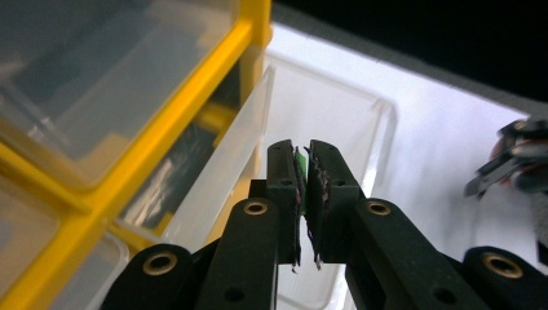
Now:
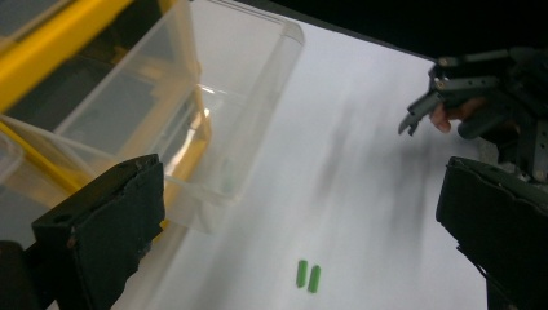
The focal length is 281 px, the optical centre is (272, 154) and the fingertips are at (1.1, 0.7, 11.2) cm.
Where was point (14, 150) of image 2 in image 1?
[123, 249]
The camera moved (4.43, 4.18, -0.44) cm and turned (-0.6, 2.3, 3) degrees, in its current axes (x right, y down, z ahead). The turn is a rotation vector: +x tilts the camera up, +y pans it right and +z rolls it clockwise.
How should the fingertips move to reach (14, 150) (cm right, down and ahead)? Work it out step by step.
In image 1: (123, 249)
Lens distortion: small
With the camera's turn undone = (123, 249) rotated by (0.6, -2.3, -3) degrees = (114, 256)
Disparity in y = 256 - 150 = 106 px
Pixels from centre = 256 - 154 = 102 px
Depth = (focal length * move down - pixels from centre * move ahead) / disparity = (281 * 4.18 - 102 * (-0.44)) / 106 = (1174.58 - (-44.88)) / 106 = 1219.46 / 106 = 11.5 cm
Right of the camera = (x - centre x) * depth / focal length = (14 - 272) * 11.5 / 281 = -10.6 cm
Down from the camera = (y - centre y) * depth / focal length = (150 - 154) * 11.5 / 281 = -0.2 cm
Offset = (right, down, depth) - fingertips = (-10.6, -0.2, 11.5) - (1.1, 0.7, 11.2) = (-11.7, -0.9, 0.3) cm
If I closed now, would that point be between the fingertips? no
